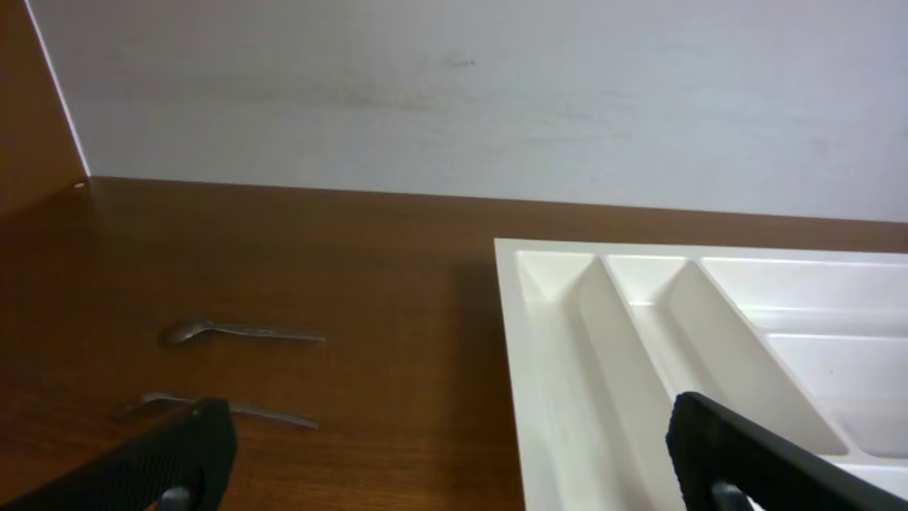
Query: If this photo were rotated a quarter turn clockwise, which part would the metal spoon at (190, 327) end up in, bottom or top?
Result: Top.
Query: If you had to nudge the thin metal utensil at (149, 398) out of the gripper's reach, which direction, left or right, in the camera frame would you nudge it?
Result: Left.
